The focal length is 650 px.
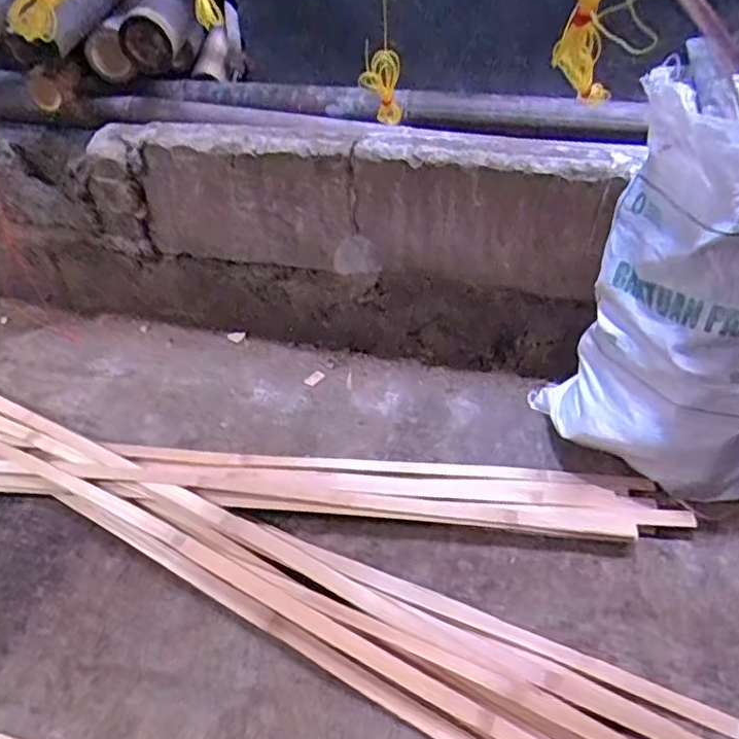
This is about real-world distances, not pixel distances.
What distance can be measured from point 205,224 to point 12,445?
0.43m

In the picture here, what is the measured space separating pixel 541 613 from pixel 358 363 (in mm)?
496

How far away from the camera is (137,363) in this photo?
3.529ft

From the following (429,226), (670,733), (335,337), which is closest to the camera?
(670,733)

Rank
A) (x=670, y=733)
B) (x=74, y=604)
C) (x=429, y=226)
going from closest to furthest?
(x=670, y=733) → (x=74, y=604) → (x=429, y=226)

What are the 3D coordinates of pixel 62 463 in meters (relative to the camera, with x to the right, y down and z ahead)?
(-0.415, 0.127, 0.861)

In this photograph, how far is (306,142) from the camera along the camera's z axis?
0.90 metres

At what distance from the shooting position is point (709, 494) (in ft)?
2.83

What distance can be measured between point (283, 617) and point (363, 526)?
0.16 metres

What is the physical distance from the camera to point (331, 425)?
0.96 metres

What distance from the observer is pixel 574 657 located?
69.2 centimetres

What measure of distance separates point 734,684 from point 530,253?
0.57 metres

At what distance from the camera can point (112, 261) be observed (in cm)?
109.6

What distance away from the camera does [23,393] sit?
1036 millimetres

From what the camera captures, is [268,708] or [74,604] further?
[74,604]

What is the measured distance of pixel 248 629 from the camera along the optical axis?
28.15 inches

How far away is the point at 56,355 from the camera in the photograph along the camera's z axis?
110.2 cm

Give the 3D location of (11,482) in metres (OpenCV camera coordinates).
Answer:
(-0.480, 0.151, 0.852)

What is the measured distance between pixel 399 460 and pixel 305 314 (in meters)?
0.30

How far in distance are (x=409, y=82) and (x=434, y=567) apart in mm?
826

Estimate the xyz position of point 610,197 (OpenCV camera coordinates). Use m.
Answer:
(0.311, -0.223, 0.857)

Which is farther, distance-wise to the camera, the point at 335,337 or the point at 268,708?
the point at 335,337

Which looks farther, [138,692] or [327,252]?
[327,252]
